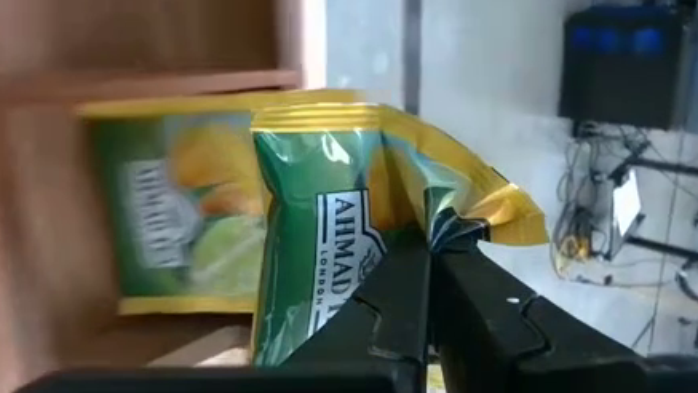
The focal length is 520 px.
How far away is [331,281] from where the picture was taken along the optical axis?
11.3 centimetres

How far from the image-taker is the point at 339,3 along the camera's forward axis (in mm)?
1262

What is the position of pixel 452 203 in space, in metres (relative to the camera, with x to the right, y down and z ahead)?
(0.022, 0.001, 0.106)

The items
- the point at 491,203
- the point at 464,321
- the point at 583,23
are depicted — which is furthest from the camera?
the point at 583,23

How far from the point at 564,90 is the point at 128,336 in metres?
2.307

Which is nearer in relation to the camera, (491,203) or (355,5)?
(491,203)

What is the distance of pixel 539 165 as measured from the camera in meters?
2.197

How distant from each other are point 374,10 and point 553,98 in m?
1.158

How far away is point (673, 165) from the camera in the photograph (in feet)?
8.751

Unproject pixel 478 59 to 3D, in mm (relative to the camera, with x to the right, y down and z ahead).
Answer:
(443, -466, 1727)

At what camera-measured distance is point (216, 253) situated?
155 millimetres

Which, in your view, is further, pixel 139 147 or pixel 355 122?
pixel 139 147

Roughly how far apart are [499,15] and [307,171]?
1.841m

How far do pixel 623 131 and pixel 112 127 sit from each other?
9.196ft

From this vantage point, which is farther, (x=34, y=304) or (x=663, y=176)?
(x=663, y=176)

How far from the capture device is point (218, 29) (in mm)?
171

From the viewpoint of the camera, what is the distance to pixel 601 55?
2.035m

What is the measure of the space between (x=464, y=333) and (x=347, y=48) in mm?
1293

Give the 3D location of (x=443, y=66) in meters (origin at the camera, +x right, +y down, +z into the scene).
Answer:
(0.297, -0.409, 1.601)

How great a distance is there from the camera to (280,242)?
0.374ft

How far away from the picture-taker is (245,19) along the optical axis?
0.175m

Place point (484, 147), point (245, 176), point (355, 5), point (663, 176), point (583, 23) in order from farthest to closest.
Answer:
point (663, 176) > point (583, 23) > point (484, 147) > point (355, 5) > point (245, 176)

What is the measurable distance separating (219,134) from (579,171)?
2663 mm
